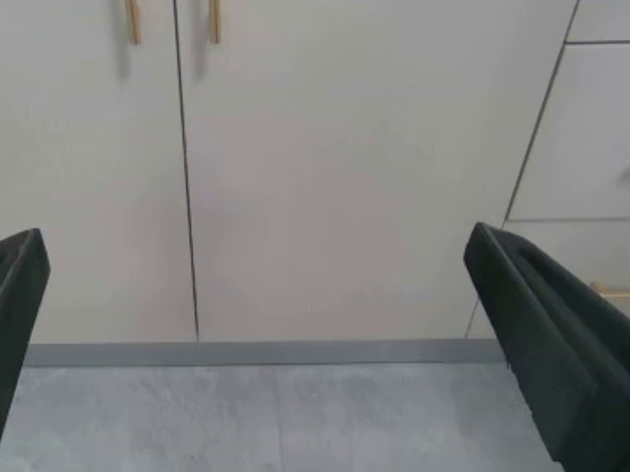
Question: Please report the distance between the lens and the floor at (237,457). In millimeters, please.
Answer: It's roughly 834 millimeters from the lens.

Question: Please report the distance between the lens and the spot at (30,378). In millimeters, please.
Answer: It's roughly 900 millimeters from the lens.

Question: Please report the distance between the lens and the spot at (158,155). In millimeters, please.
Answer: It's roughly 658 millimeters from the lens.

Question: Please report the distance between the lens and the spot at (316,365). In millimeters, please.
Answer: It's roughly 984 millimeters from the lens.

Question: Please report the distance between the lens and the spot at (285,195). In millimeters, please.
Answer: It's roughly 718 millimeters from the lens.

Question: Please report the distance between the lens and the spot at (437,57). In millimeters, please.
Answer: It's roughly 643 millimeters from the lens.

